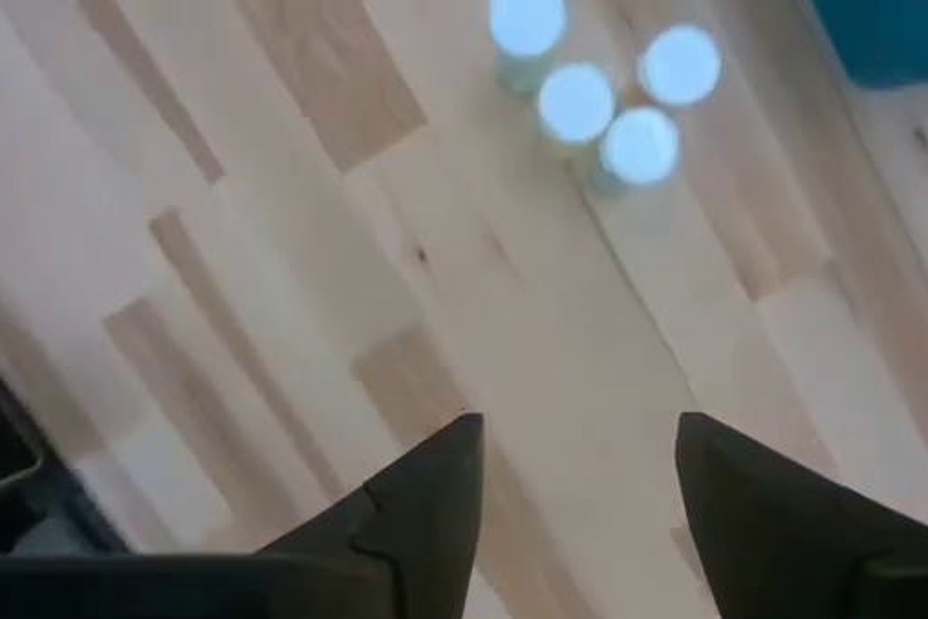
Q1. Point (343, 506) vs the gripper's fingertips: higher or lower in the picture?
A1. In the picture, point (343, 506) appears lower than the gripper's fingertips.

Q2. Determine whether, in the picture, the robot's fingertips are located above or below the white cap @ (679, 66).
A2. In the picture, the robot's fingertips are below the white cap @ (679, 66).

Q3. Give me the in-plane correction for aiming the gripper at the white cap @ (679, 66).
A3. You'd go 0.041 m to the right and 0.070 m up.

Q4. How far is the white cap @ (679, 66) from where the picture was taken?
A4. It's about 0.204 m away.

